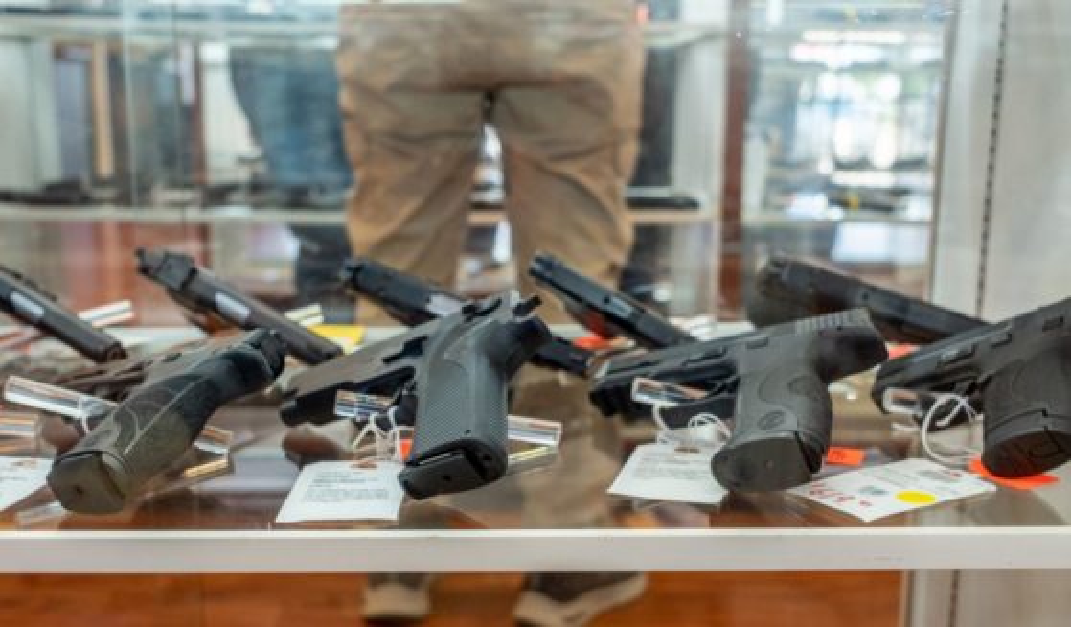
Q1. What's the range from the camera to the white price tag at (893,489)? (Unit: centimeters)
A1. Maybe 74.2 centimeters.

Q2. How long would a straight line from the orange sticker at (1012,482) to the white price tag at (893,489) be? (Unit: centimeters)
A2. ~5.8 centimeters

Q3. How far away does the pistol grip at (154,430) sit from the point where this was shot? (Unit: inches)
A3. Its depth is about 27.9 inches.

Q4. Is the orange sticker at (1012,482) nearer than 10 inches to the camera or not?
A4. No

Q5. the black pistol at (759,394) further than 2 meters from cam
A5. No

